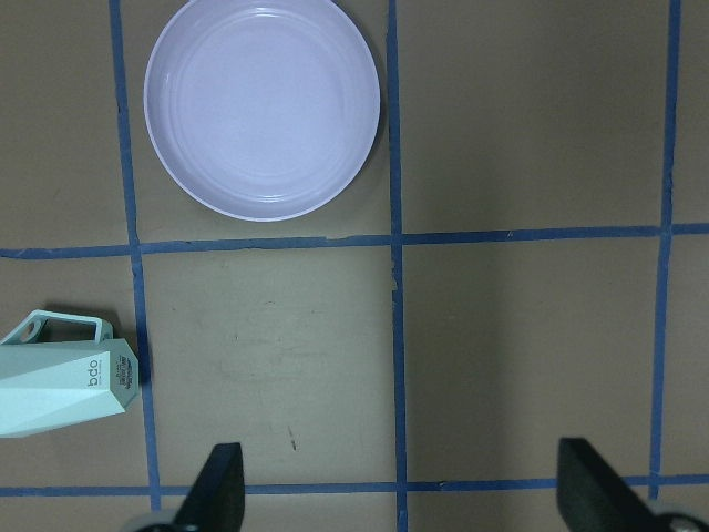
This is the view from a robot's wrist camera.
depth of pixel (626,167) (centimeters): 45
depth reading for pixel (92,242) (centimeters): 47
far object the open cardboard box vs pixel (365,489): Not found
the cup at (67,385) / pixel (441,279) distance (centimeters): 33
